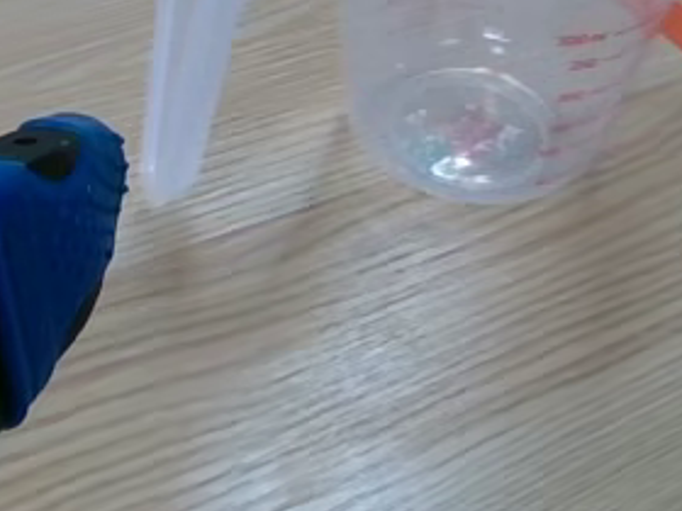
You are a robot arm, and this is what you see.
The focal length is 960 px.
How long would a straight line from the surface at (619, 337) to the surface at (269, 478) be? [centimetres] -> I get 9.5 centimetres.
Is the surface at (47, 468) at a shallower depth than the surface at (149, 271)? -> Yep
How far from the camera would you say the surface at (35, 431) is? [centimetres] -> Looks like 21.2 centimetres.
Can you tell how far the surface at (269, 478) is from the camera? [centimetres] -> The depth is 21.1 centimetres.
